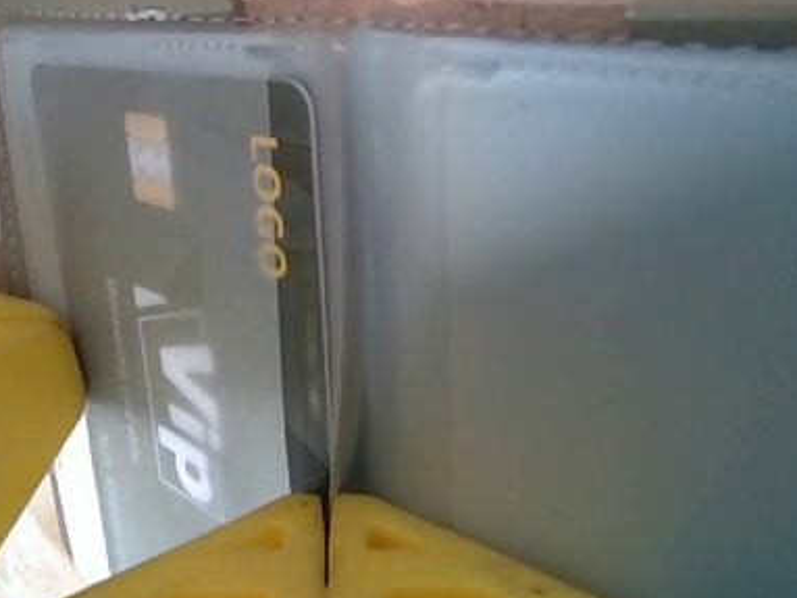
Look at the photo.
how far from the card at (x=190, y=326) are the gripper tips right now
Distance from the fingertips to the card at (x=190, y=326): 3.0 cm.
